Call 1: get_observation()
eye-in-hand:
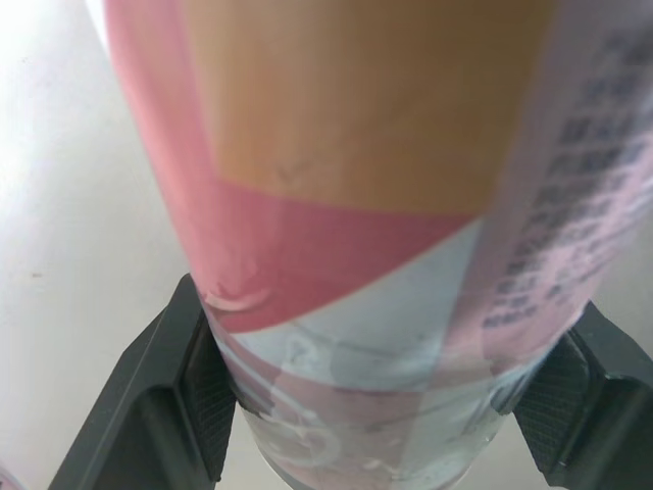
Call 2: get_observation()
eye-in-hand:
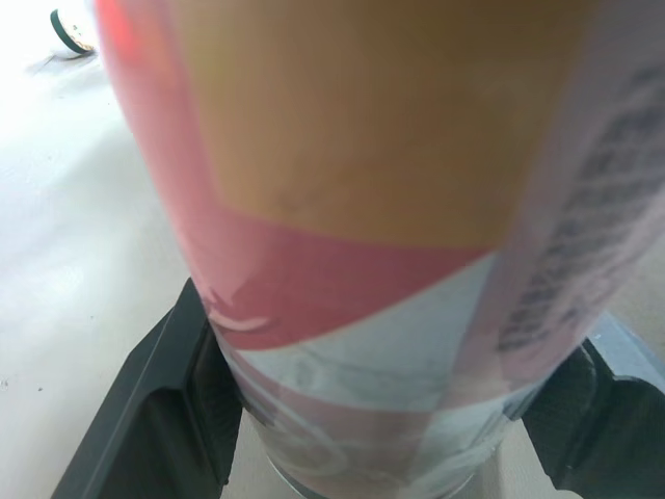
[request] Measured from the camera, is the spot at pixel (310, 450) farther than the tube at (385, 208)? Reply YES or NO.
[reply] YES
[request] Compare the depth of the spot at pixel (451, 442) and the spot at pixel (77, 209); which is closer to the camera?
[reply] the spot at pixel (451, 442)
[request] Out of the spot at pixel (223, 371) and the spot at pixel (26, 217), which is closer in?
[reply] the spot at pixel (223, 371)
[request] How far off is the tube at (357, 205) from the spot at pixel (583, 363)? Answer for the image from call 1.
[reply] 44 millimeters
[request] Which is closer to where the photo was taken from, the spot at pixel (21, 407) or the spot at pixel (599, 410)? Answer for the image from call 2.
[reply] the spot at pixel (599, 410)
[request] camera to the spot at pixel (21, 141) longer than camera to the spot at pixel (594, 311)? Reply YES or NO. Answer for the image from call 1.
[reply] YES
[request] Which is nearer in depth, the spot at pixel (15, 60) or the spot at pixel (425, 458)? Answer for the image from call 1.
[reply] the spot at pixel (425, 458)
